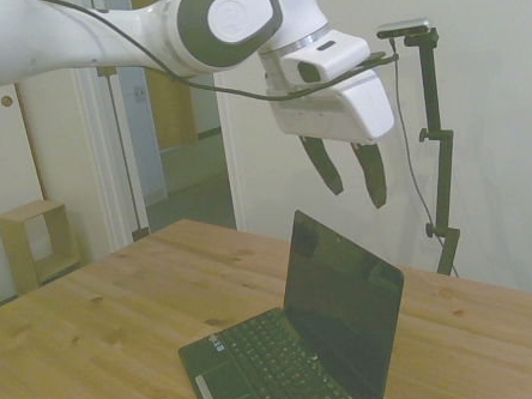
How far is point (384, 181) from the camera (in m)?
0.57
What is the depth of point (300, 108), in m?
0.58
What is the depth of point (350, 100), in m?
0.48
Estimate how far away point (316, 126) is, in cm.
57.3
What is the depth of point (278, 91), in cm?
60.6
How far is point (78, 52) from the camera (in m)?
0.50
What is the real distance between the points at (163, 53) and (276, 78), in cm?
12.8
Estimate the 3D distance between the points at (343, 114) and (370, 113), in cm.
3.7
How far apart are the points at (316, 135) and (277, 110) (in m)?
0.06
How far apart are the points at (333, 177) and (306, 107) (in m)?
0.12
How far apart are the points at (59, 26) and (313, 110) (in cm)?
28.9
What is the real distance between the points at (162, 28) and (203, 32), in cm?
6.5
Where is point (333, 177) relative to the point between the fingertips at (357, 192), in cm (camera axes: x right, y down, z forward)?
-2.6, -1.8, 2.9
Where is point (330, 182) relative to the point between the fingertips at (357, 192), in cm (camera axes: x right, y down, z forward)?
-3.2, -1.2, 2.8
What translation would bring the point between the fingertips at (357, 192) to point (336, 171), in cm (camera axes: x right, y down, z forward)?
-2.3, -2.6, 3.0
